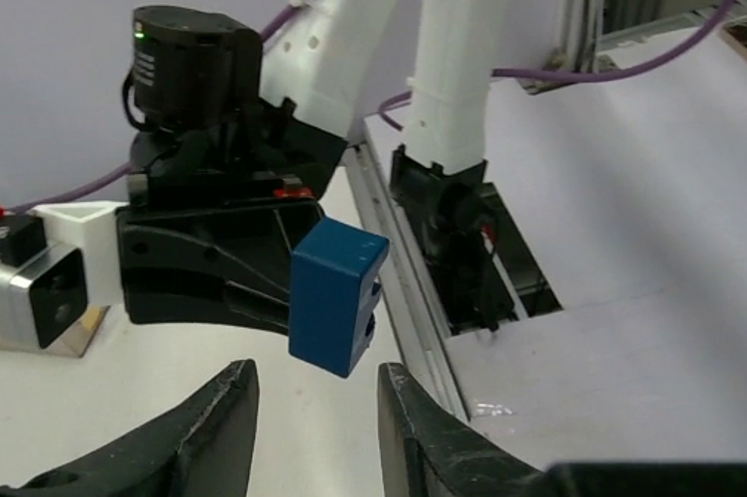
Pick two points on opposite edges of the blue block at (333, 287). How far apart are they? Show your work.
Physical span ≈ 6.4 cm
Edge pixels: (320, 367), (345, 224)
Apparent span = √((345 - 320)² + (367 - 224)²) = 145 px
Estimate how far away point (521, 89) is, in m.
0.808
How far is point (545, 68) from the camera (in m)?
0.805
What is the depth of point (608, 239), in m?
0.627
